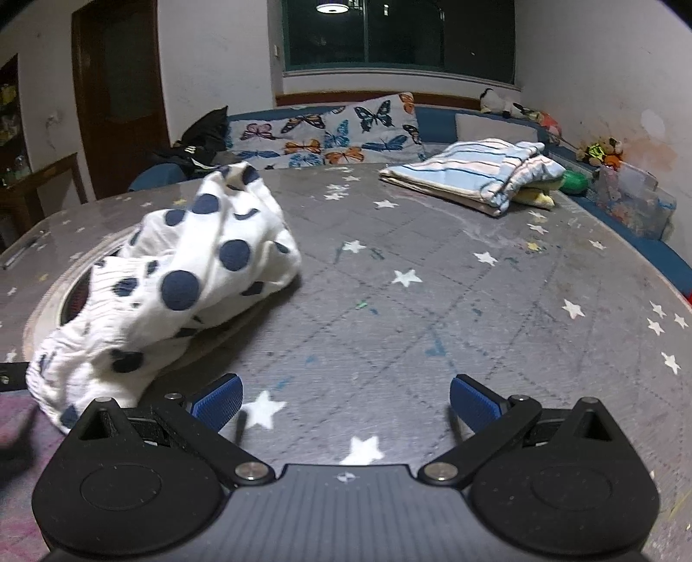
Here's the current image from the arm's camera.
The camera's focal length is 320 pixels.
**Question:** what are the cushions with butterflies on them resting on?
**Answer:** they're resting on the blue sofa behind the table.

**Question:** Which is nearer to the camera, would you say: point (241, 482) or point (468, 243)? Tell me briefly.
**Answer:** Point (241, 482) is closer to the camera.

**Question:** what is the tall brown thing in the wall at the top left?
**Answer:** it's a brown wooden door.

**Question:** The folded striped clothes seen at (472, 175): more than 80cm from the lens or not?
**Answer:** No.

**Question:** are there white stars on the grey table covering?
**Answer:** yes, there are

